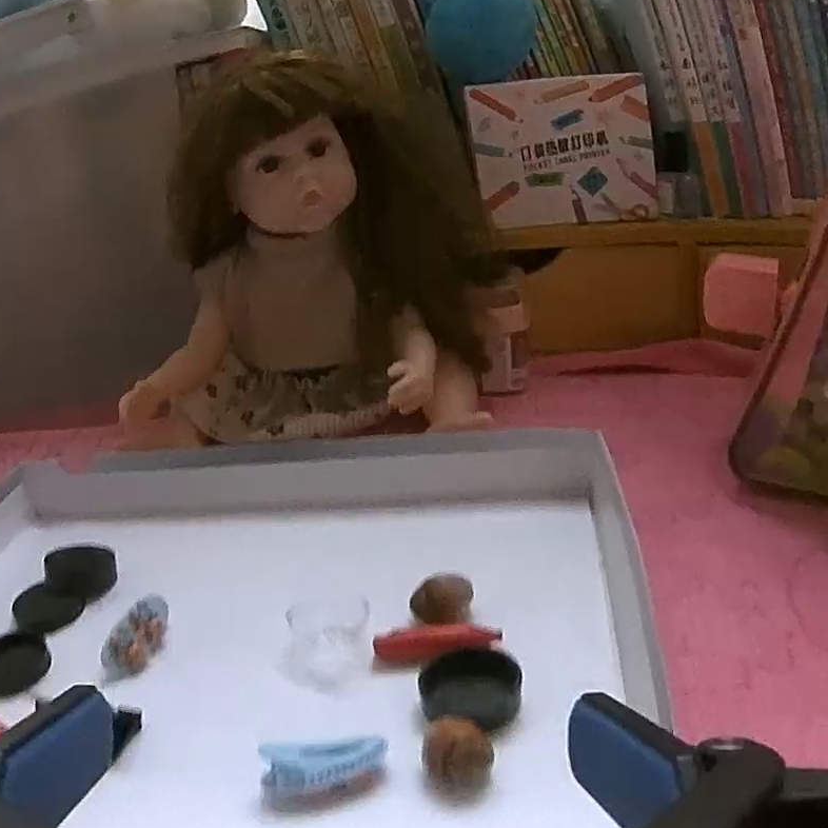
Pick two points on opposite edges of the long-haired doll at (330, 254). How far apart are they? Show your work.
Physical span ≈ 19.4 cm
Edge pixels: (173, 242), (500, 267)
Span in the image = √((500 - 173)² + (267 - 242)²) = 328 px
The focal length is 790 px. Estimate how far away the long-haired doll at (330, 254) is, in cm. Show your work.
Distance from the camera = focal length · physical span / span in the image = 790 · 19.4 / 328 = 46.7 cm
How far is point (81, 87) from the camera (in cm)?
47.1
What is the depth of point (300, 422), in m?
0.442
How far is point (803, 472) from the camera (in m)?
0.317
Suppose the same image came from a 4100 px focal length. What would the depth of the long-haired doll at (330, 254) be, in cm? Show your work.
Distance from the camera = focal length · physical span / span in the image = 4100 · 19.4 / 328 = 242.5 cm
